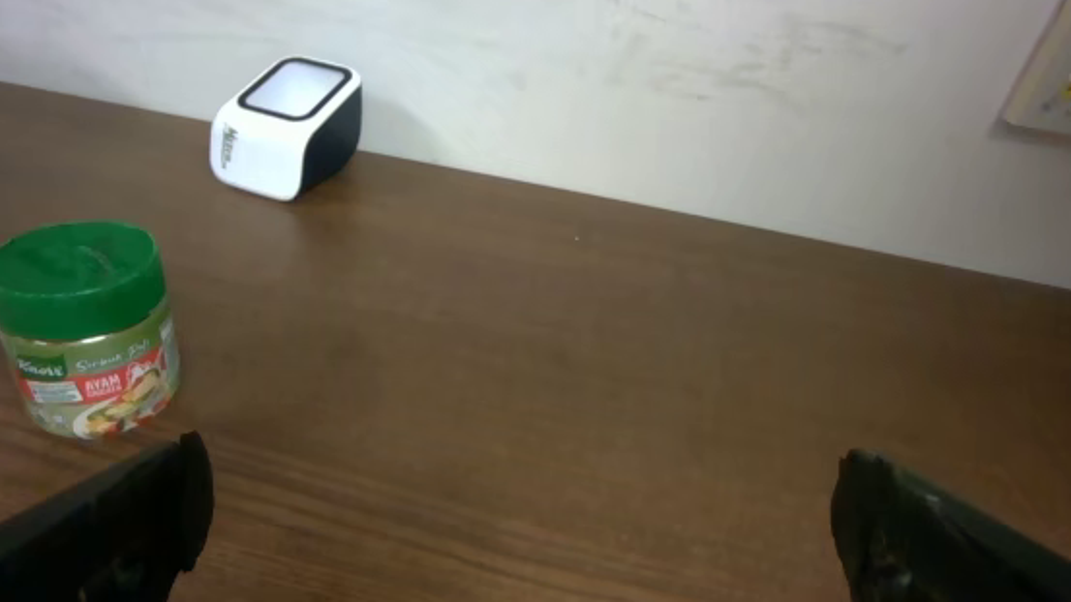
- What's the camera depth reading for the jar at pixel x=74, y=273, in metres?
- 0.267 metres
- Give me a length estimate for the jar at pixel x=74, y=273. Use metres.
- 0.099 metres
